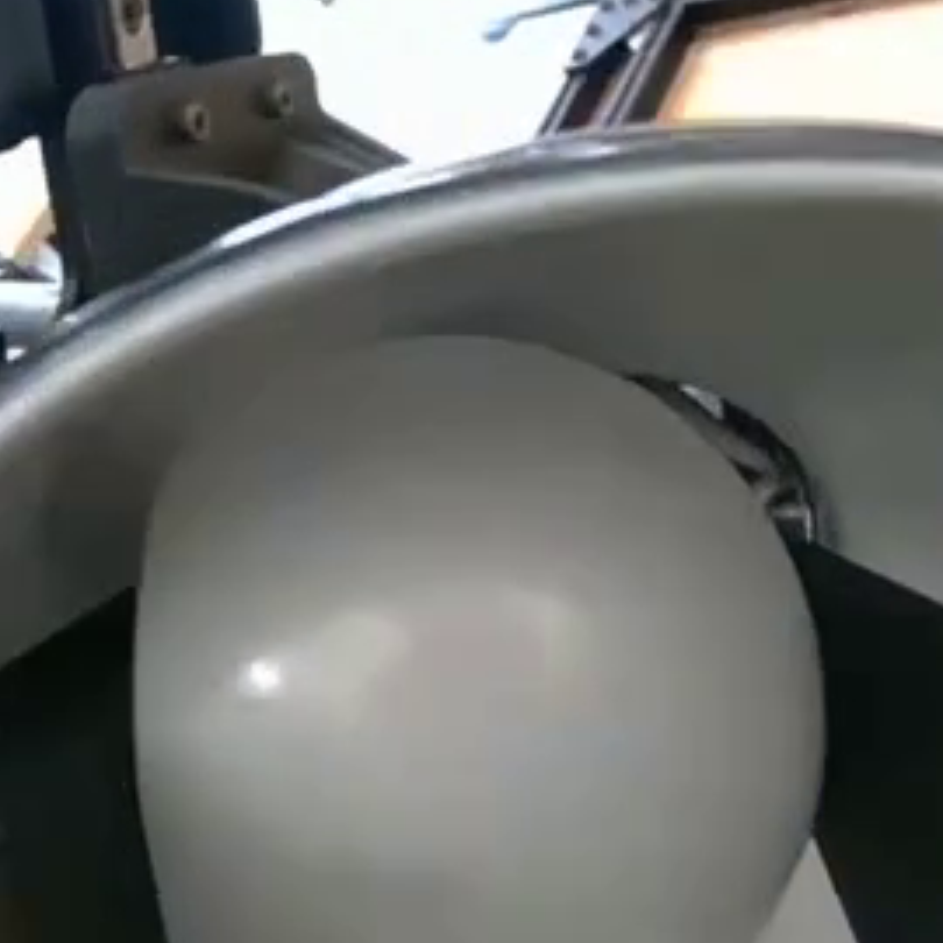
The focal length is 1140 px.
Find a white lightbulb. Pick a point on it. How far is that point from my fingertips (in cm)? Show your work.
Where the fingertips would meet: pixel (537, 600), depth: about 10.9 cm
White lightbulb: pixel (469, 647), depth: about 7.4 cm
Ahead = object depth - fingertip depth = 7.4 - 10.9 = -3.5 cm
Right of the fingertips: about -0.8 cm
Down from the fingertips: about -0.3 cm
Distance = sqrt(ahead^2 + right^2 + down^2) = sqrt((-3.5)^2 + (-0.8)^2 + (-0.3)^2) = 3.6 cm
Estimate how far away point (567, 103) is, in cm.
70.9
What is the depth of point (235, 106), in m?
0.17
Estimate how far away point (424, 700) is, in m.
0.07
